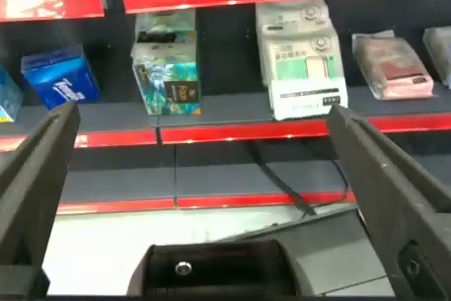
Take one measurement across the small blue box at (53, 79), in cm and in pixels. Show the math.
Actual span ~ 14.9 cm
Edges: (30, 84), (90, 72)
Span in pixels = sqrt((90 - 30)**2 + (84 - 72)**2) = 61 px
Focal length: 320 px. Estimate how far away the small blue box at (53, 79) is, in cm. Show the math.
Depth = focal length * actual span / span in pixels = 320 * 14.9 / 61 = 78.2 cm
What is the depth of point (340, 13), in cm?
86.7
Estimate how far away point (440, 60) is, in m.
0.813
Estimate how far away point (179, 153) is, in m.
1.237
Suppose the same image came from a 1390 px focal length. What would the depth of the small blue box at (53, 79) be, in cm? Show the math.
Depth = focal length * actual span / span in pixels = 1390 * 14.9 / 61 = 339.5 cm
